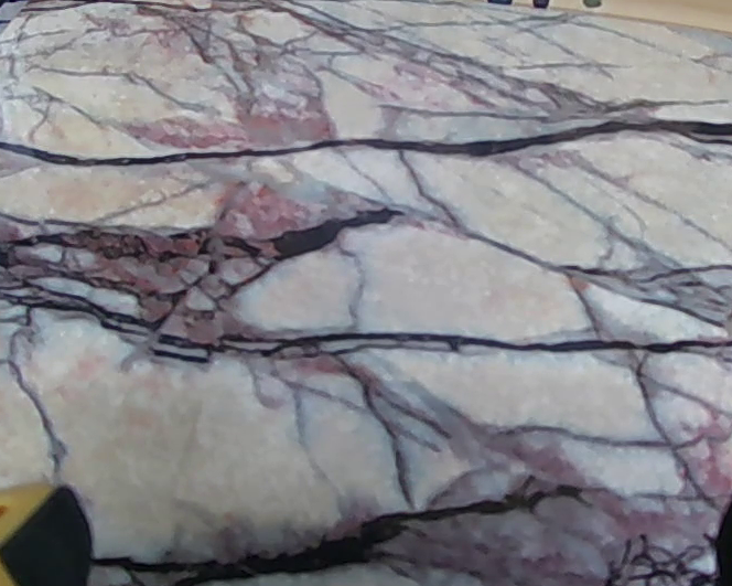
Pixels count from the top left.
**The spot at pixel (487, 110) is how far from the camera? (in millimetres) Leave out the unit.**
323

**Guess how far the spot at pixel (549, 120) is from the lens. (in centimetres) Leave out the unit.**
32.1

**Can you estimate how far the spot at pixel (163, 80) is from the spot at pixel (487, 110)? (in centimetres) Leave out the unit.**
15.2

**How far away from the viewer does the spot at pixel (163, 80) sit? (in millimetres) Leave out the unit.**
328

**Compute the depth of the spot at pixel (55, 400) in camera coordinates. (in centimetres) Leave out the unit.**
21.8

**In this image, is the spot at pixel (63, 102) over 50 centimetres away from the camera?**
no

